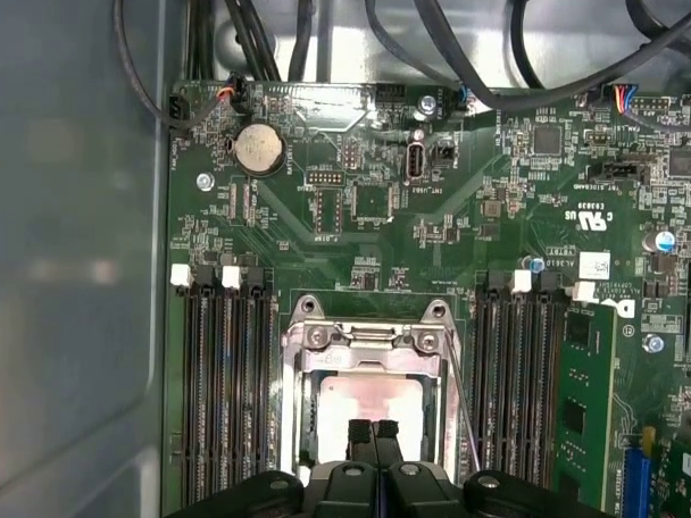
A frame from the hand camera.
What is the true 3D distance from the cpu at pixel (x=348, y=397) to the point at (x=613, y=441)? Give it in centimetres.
Around 11.7 centimetres, point to point.
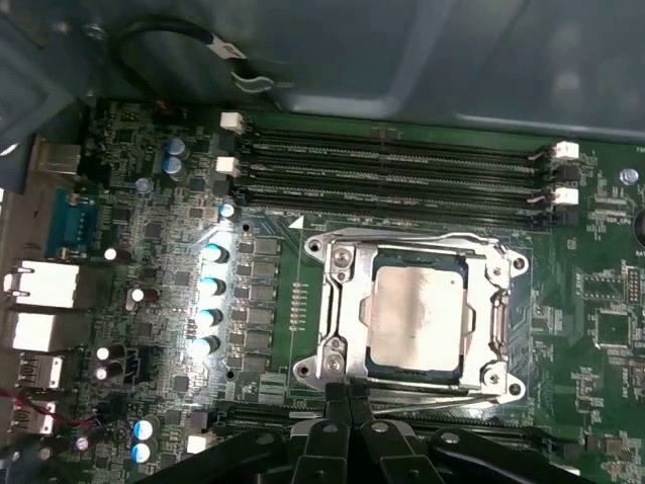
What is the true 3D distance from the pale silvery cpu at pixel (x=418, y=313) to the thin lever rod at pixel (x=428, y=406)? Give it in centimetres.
Around 4.1 centimetres, point to point.
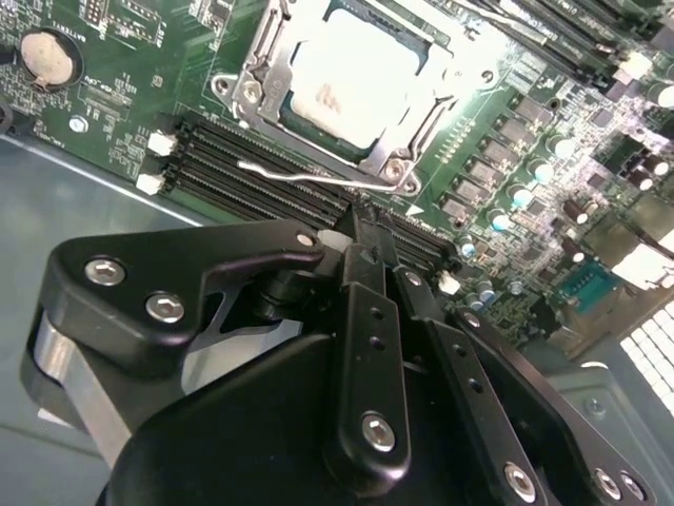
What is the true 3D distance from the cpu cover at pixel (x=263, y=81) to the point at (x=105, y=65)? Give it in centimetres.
Around 6.7 centimetres, point to point.
